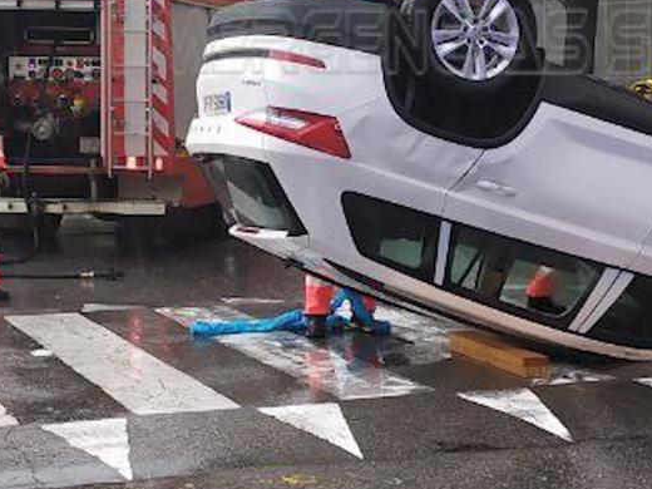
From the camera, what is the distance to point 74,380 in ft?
24.2

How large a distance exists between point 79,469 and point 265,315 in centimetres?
387

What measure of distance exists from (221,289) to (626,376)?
4.50 m

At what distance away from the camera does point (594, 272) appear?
6.74m

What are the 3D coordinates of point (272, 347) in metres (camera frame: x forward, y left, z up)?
(8.20, 0.31, -0.61)

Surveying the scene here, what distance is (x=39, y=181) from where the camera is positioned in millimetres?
12806

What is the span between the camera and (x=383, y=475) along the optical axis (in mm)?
5454

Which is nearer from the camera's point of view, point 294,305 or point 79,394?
point 79,394

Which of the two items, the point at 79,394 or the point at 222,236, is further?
the point at 222,236

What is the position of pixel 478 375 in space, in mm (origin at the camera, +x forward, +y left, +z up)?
(7292, -806, -696)

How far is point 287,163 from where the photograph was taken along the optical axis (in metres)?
6.34

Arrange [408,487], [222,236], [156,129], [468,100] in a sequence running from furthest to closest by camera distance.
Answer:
[222,236] → [156,129] → [468,100] → [408,487]

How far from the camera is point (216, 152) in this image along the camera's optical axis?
6.75m

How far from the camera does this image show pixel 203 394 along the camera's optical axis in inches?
275

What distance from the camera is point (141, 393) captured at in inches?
277

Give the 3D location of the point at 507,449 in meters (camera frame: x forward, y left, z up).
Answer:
(5.81, -0.76, -0.87)

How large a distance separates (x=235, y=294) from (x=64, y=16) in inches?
138

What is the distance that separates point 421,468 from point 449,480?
8.6 inches

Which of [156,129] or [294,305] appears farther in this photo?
[156,129]

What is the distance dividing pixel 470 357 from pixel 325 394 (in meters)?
1.10

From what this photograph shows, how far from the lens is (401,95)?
248 inches

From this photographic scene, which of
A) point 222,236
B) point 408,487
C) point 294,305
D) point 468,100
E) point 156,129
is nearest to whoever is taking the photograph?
point 408,487

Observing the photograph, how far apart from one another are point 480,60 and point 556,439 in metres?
1.73
